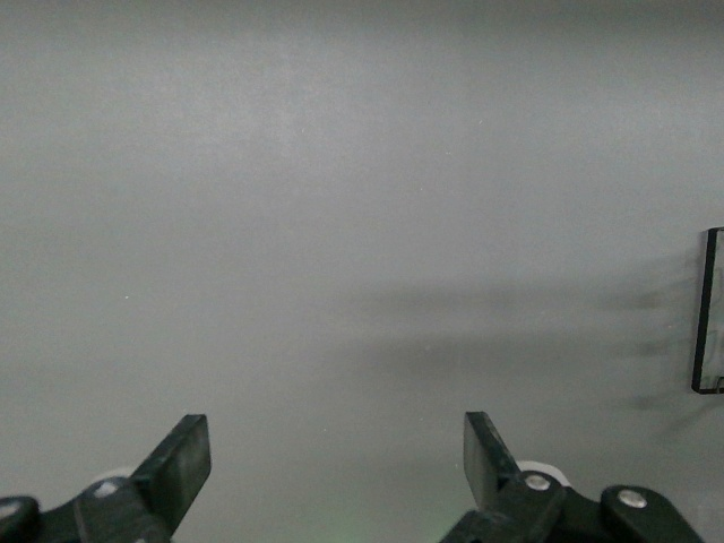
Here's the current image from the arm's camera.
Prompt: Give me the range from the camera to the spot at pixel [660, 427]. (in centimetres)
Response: 61.0 centimetres

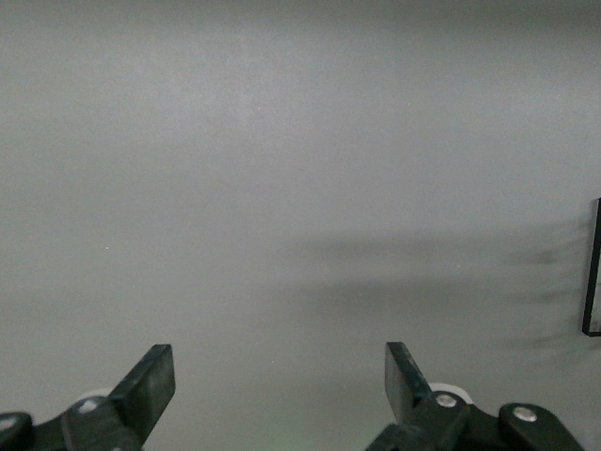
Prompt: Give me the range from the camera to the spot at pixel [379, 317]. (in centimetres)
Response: 58.3 centimetres

